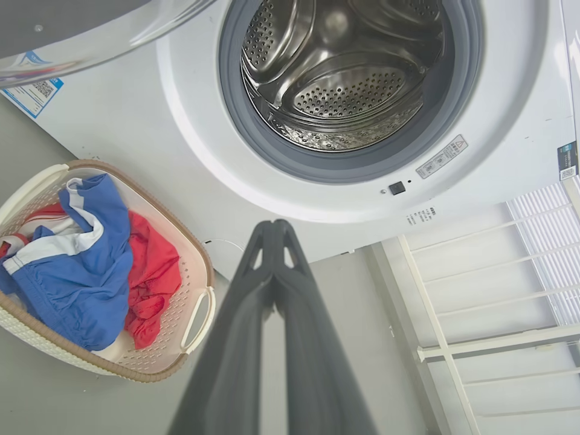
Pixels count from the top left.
Determine whether the surface at (x=545, y=110) or the surface at (x=561, y=409) is closer to the camera. Answer in a sentence. Weighing the surface at (x=545, y=110) against the surface at (x=561, y=409) for camera distance, the nearer is the surface at (x=545, y=110).
The surface at (x=187, y=220) to the surface at (x=545, y=110), how far? Answer in a sentence. Measured point to point, the surface at (x=187, y=220) and the surface at (x=545, y=110) are 60.8 centimetres apart.
Looking at this photo, what's the depth of the surface at (x=29, y=199)? Answer in a sentence. The distance between the lens and the surface at (x=29, y=199) is 34.5 centimetres.
